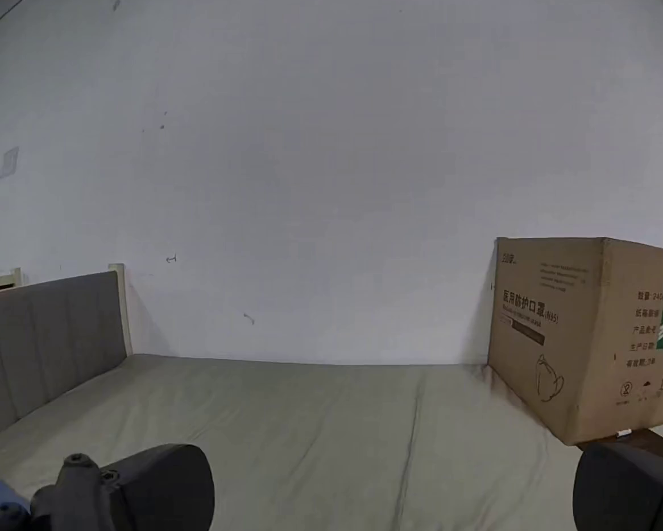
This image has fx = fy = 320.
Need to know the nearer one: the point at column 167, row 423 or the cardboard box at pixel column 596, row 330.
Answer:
Should be the cardboard box at pixel column 596, row 330.
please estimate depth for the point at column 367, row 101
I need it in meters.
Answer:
1.107 meters.
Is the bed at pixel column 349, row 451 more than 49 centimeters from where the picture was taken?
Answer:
Yes.
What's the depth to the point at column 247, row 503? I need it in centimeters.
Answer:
About 45.2 centimeters from the camera.
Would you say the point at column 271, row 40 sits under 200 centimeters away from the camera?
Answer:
Yes.
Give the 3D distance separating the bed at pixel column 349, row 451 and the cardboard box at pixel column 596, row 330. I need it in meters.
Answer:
~0.598 meters
